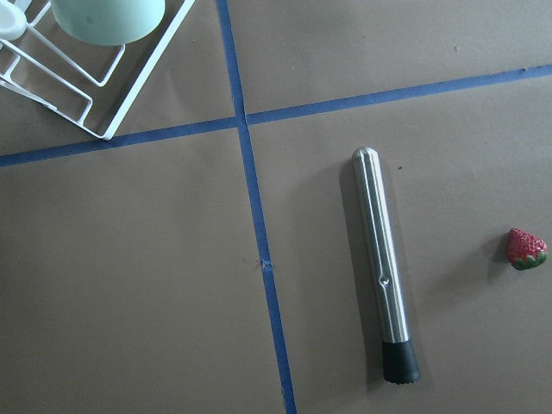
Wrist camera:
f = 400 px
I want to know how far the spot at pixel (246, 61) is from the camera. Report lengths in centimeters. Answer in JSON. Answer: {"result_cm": 36.6}
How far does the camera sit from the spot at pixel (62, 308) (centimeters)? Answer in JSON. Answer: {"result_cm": 36.4}
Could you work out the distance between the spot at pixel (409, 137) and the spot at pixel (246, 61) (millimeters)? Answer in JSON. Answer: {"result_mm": 165}
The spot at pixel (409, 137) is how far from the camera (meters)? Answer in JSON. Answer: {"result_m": 0.368}
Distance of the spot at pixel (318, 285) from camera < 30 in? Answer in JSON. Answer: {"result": true}
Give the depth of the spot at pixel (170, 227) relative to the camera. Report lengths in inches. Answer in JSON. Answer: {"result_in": 14.4}
